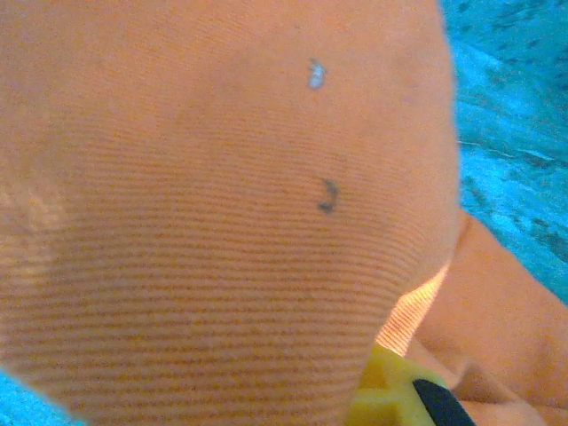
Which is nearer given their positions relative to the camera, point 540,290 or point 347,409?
point 347,409

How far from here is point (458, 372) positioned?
0.226 m

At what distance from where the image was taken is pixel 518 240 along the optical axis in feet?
1.024

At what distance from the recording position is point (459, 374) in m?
0.226

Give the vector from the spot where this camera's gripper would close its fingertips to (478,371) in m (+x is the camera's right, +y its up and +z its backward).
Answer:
(0.128, -0.072, -0.140)

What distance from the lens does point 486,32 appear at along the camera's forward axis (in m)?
0.375

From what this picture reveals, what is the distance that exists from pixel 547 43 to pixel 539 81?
0.040 meters

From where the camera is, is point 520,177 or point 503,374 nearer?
point 503,374

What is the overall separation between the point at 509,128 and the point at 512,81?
7.1cm

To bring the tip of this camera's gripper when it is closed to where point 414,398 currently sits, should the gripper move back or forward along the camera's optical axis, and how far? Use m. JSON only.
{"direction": "back", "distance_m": 0.037}

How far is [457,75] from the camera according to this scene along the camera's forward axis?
0.341m

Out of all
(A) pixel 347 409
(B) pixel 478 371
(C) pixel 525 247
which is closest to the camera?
(A) pixel 347 409

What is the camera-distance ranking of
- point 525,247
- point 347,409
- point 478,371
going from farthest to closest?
point 525,247 → point 478,371 → point 347,409

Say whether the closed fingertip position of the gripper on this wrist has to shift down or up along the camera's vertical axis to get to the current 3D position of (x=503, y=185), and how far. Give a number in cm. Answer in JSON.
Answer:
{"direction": "up", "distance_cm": 6.1}

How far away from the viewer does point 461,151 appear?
1.019 feet

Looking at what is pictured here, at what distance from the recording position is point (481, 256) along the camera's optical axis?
27.7cm

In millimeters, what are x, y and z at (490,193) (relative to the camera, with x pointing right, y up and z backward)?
(183, 19, -312)

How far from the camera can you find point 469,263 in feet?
0.886

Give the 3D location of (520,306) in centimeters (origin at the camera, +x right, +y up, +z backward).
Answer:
(18.6, -7.5, -27.6)

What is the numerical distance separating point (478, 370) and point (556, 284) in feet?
0.498

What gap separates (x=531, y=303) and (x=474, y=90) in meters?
0.209

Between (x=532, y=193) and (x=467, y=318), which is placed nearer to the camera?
(x=467, y=318)

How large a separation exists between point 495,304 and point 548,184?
176 mm

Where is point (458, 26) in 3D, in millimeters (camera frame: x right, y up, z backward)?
(180, 198, -364)

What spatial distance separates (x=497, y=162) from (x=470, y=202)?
0.067 m

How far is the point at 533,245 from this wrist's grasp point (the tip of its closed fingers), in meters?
0.322

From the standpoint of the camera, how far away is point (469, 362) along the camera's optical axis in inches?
9.29
